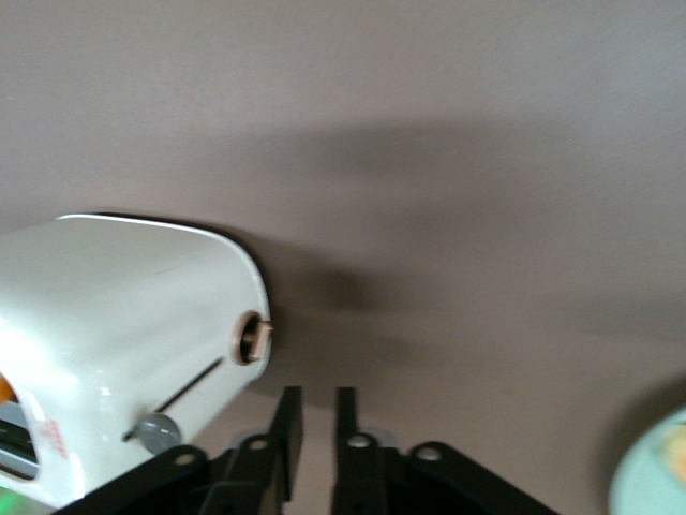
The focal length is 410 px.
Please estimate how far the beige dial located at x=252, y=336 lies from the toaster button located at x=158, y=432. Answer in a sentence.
The direct distance between the beige dial located at x=252, y=336 and the toaster button located at x=158, y=432 works out to 10.0 cm.
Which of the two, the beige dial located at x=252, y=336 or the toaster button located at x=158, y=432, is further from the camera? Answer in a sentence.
In terms of distance to the camera, between the beige dial located at x=252, y=336 and the toaster button located at x=158, y=432 the larger belongs to the beige dial.
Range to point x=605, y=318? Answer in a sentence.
The depth of point x=605, y=318 is 24.6 cm.
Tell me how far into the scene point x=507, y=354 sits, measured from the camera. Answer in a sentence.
The image puts point x=507, y=354 at a depth of 27.5 cm.
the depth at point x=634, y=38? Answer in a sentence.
The z-distance from the camera to point x=634, y=38 is 20.1 cm.
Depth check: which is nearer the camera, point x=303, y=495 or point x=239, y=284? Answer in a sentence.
Of point x=303, y=495 and point x=239, y=284, the shallower in depth is point x=239, y=284.
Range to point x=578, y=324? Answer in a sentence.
From the lens, point x=578, y=324 is about 25.3 cm away.
